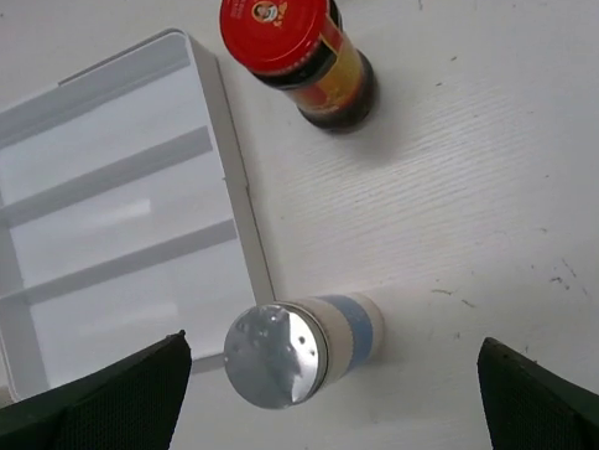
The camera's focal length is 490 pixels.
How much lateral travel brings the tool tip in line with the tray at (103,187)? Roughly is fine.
left: 9 in
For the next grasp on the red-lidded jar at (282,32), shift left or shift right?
left
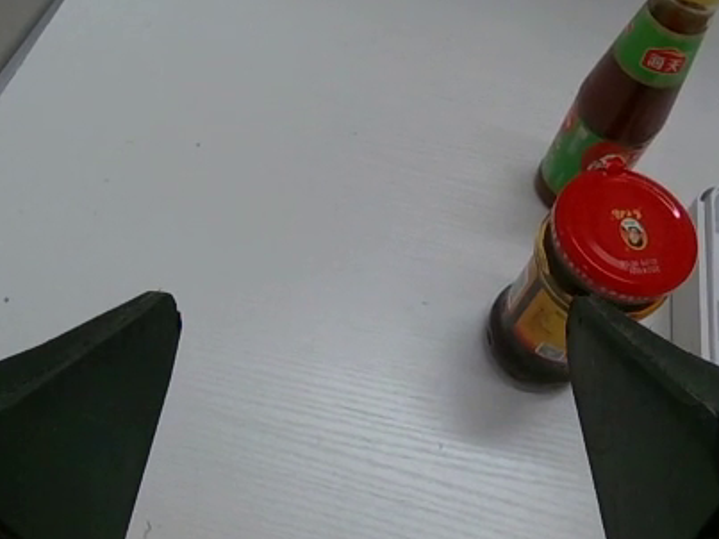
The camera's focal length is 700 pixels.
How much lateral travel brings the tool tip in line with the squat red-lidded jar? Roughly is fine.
right: 4 in
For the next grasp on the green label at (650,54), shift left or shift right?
right
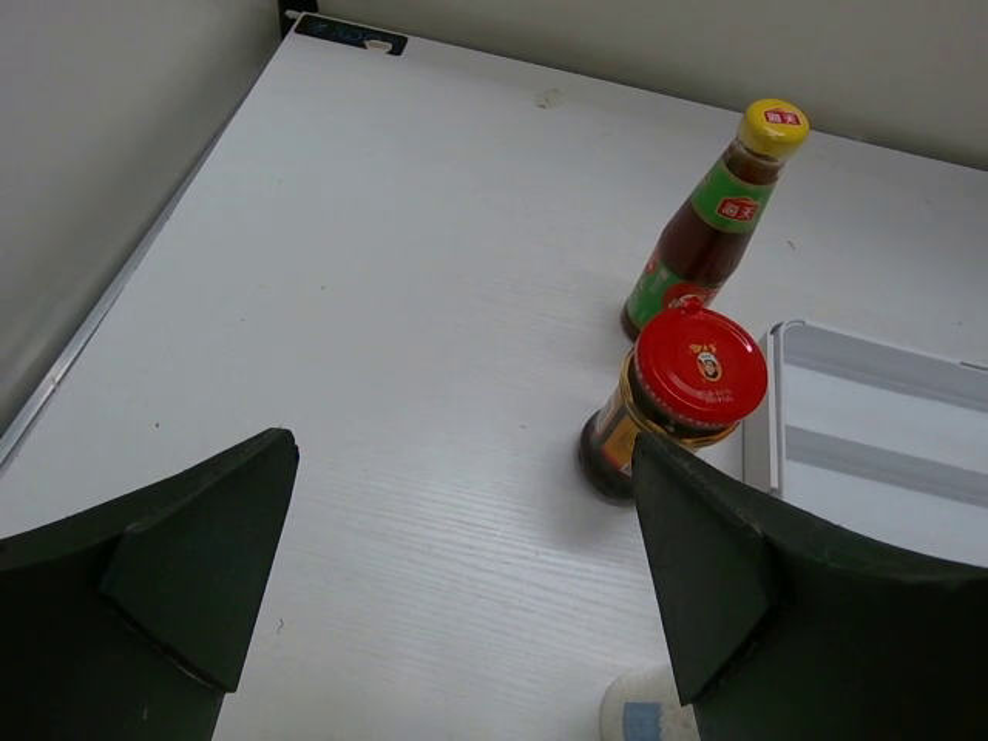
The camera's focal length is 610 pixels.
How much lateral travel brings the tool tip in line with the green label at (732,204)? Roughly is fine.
right: 6 in
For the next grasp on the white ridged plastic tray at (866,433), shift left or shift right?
right
